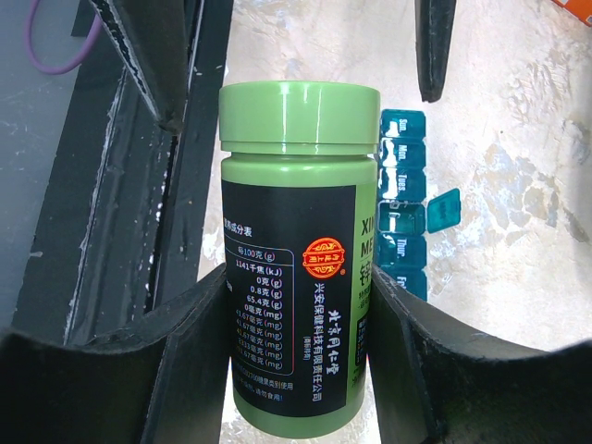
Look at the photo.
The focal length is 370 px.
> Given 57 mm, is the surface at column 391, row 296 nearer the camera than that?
No
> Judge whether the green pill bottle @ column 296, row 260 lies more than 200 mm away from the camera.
No
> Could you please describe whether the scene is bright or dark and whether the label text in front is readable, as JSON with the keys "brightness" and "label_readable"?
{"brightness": "bright", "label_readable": true}
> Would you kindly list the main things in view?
Green bottle, teal pill organizer, black gripper fingers
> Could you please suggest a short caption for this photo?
Gripper holding a supplement bottle
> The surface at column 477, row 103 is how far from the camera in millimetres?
Approx. 350 mm
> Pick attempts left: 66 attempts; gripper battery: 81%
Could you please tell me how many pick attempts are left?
There are 66 pick attempts left.
